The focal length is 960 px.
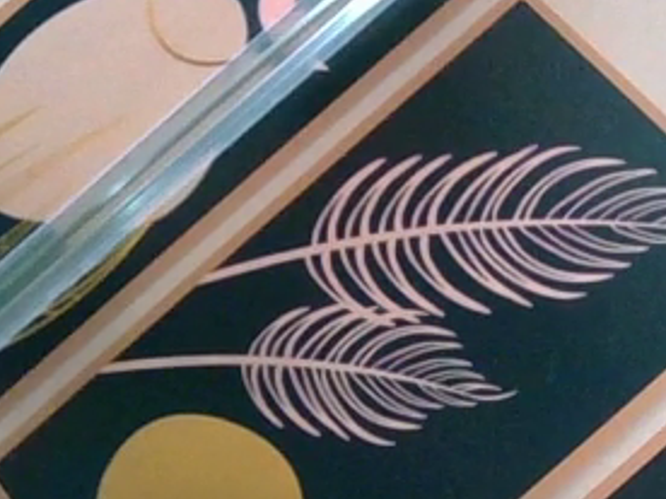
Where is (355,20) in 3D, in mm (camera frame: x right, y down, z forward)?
(20, -196, 829)

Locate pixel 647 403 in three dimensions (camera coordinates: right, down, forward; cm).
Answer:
(24.0, 11.8, 71.5)

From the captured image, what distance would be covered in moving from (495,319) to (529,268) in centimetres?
4.9

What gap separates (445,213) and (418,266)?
49 millimetres

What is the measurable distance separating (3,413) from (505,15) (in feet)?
1.803

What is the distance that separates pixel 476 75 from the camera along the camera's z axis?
807 mm

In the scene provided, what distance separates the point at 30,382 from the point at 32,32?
324 mm

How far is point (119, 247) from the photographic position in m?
0.838

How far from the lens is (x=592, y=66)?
78.7 centimetres

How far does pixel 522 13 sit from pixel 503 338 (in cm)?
27.7

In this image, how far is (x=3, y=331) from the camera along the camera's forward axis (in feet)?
2.736

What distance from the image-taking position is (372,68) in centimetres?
82.9

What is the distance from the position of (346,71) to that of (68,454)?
40.5cm

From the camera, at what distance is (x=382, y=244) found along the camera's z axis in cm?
79.1

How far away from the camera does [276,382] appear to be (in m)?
0.783

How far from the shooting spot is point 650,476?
0.702 m

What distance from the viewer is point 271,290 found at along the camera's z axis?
802 mm

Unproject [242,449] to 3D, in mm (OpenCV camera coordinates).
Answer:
(-74, 164, 776)
